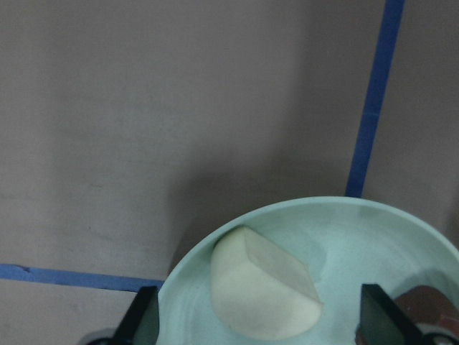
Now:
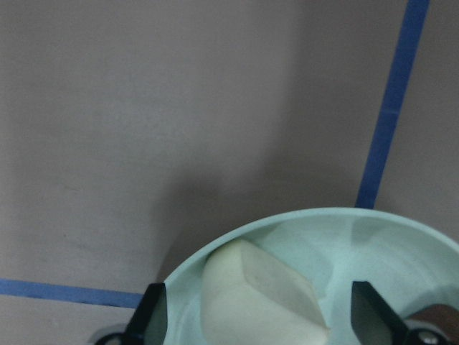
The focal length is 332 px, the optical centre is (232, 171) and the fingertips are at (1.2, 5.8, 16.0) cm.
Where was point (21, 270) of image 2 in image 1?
[51, 260]
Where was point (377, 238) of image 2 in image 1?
[365, 226]
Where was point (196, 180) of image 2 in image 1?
[204, 176]
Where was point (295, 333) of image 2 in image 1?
[293, 306]
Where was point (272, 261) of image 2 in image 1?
[272, 246]
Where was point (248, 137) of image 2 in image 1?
[250, 138]
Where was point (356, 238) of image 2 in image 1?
[346, 227]
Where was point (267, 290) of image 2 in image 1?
[268, 269]
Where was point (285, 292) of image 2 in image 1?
[284, 272]
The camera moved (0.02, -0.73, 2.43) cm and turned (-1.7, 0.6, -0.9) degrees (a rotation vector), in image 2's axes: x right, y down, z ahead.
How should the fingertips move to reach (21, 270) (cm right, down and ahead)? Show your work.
Match in image 1: (51, 260)
Lens distortion: small
Corrected for the turn = (51, 260) rotated by (1.7, -0.6, 0.9) degrees = (47, 247)
Disparity in x = 47 − 21 = 26 px
Pixels from centre = 47 − 232 = -185 px
Depth = (focal length × move right − pixels from centre × move ahead) ÷ disparity = (332 × 0.02 − (-185) × 2.43) ÷ 26 = (6.64 − (-449.55)) ÷ 26 = 456.19 ÷ 26 = 17.5 cm
Right of the camera = (x − centre x) × depth ÷ focal length = (21 − 232) × 17.5 ÷ 332 = -11.1 cm
Down from the camera = (y − centre y) × depth ÷ focal length = (270 − 171) × 17.5 ÷ 332 = 5.2 cm
From the fingertips = (right, down, depth) − fingertips = (-11.1, 5.2, 17.5) − (1.2, 5.8, 16.0) = (-12.3, -0.6, 1.5) cm
Between the fingers? no
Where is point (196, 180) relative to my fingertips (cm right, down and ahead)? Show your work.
Match in image 1: (204, 176)
Lens distortion: small
Corrected for the turn = (204, 176) rotated by (1.7, -0.6, 0.9) degrees = (200, 166)
Disparity in y = 166 − 180 = -14 px
Pixels from centre = 166 − 171 = -5 px
Depth = (focal length × move down − pixels from centre × move ahead) ÷ disparity = (332 × (-0.73) − (-5) × 2.43) ÷ (-14) = (-242.36 − (-12.15)) ÷ (-14) = -230.21 ÷ (-14) = 16.4 cm
Right of the camera = (x − centre x) × depth ÷ focal length = (196 − 232) × 16.4 ÷ 332 = -1.8 cm
Down from the camera = (y − centre y) × depth ÷ focal length = (180 − 171) × 16.4 ÷ 332 = 0.4 cm
From the fingertips = (right, down, depth) − fingertips = (-1.8, 0.4, 16.4) − (1.2, 5.8, 16.0) = (-3.0, -5.4, 0.4) cm
Between the fingers? no
